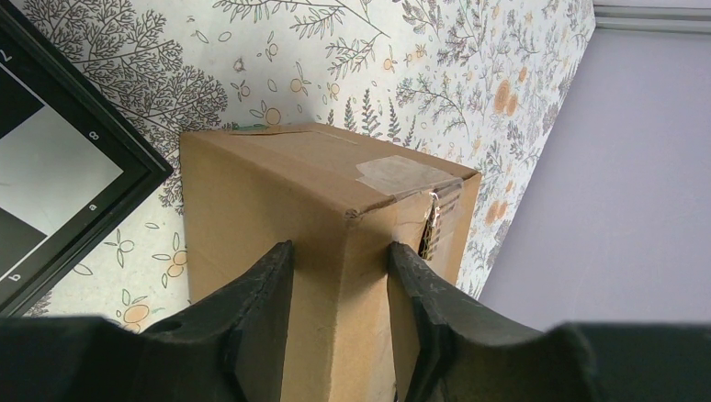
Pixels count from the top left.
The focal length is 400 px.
> Of point [39, 201] and point [390, 346], which one is farther from the camera?
Point [390, 346].
> Let me know the depth of point [399, 362]. A rough figure will do.
112 mm.
> depth from camera for point [492, 124]
A rough figure will do.
477 mm.
> Can you tell how far point [429, 157] is from the camera? A rough figure will do.
201 mm.
> How far back from the lens is point [191, 221]? A rough figure will do.
204 mm.
> Say the depth of point [10, 40]. A rough figure will do.
122 mm.
> What is the true 3D distance from point [39, 201] to point [492, 124]? A rough figure will do.
447 mm.
> Estimate the distance that separates point [10, 40] and point [390, 346]. A rough figure will do.
180 mm.
